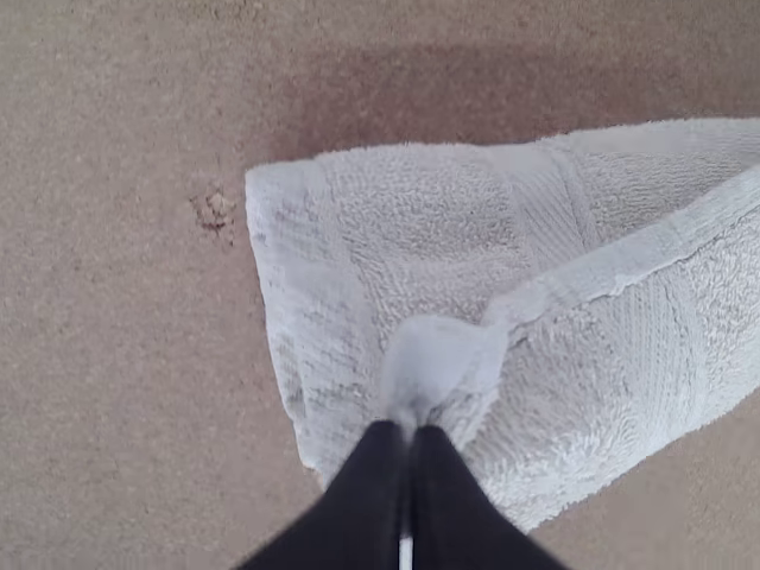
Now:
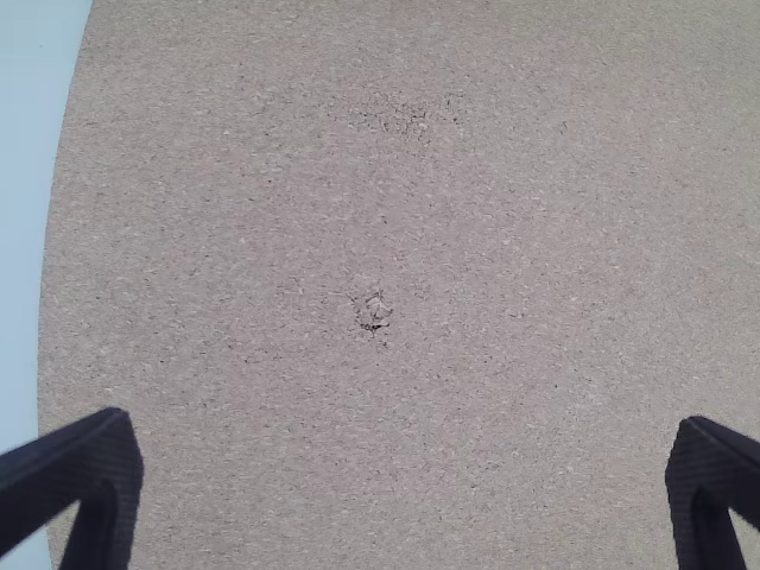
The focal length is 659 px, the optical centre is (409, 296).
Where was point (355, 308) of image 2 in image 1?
[195, 208]
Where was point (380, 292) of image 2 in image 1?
[221, 188]
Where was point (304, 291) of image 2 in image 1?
[141, 199]
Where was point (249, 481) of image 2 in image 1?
[113, 405]
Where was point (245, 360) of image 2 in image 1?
[91, 280]
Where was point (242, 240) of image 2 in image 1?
[79, 156]
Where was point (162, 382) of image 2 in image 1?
[21, 314]
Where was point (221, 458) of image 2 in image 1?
[83, 385]
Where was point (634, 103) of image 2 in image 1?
out of view
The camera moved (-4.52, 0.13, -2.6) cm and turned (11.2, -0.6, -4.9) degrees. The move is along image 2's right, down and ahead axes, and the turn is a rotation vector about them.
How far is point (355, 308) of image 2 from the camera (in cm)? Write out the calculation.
Same point in image 1: (195, 208)
Lens distortion: too large to triangulate
Depth by eye ≈ 22.2 cm
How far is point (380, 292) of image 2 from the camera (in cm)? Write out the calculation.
Same point in image 1: (221, 188)
Lens distortion: too large to triangulate
Depth by eye ≈ 22.4 cm
